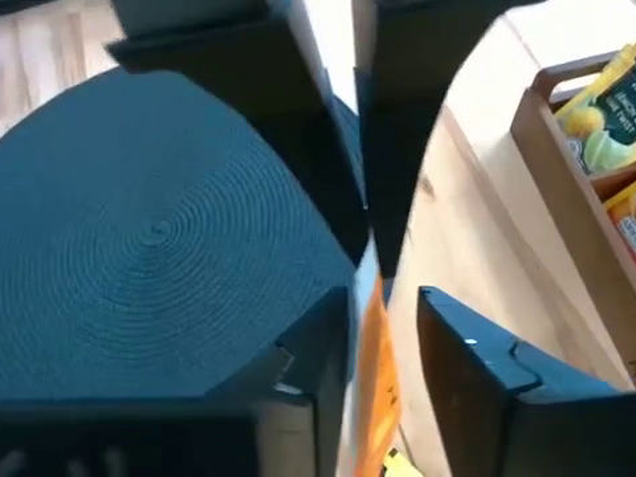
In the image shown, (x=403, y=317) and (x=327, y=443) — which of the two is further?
(x=403, y=317)

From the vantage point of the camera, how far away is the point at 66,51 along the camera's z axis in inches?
17.90

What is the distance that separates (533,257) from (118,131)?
1.194 ft

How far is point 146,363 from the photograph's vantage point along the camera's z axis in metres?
0.308

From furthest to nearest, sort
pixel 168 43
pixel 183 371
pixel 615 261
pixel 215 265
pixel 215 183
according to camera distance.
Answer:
pixel 215 183, pixel 215 265, pixel 183 371, pixel 615 261, pixel 168 43

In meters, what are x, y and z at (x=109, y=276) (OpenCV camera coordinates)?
(-0.158, 0.029, 0.340)

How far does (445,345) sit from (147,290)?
29.0cm

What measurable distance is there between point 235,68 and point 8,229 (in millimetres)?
383

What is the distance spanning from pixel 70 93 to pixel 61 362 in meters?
0.257

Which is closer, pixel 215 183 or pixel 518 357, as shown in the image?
pixel 518 357

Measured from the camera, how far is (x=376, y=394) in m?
0.124

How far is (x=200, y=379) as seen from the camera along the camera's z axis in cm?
29.7

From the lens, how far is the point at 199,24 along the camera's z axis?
0.226 feet

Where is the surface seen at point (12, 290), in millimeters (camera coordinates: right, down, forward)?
(-234, 40, 347)

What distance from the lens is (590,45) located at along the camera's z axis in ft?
1.197

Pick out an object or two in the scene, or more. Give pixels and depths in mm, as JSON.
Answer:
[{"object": "brown wooden tray", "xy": [565, 160], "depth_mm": 277}]

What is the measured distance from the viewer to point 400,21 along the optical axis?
65mm

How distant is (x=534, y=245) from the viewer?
0.987ft
